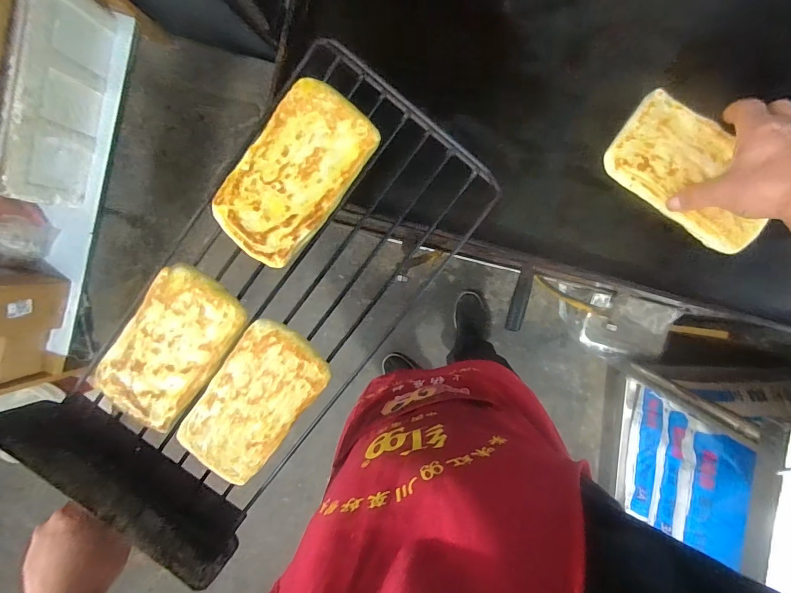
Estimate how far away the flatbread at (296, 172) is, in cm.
39.8
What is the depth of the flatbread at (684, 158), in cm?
41.3
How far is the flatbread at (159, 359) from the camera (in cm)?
41.8
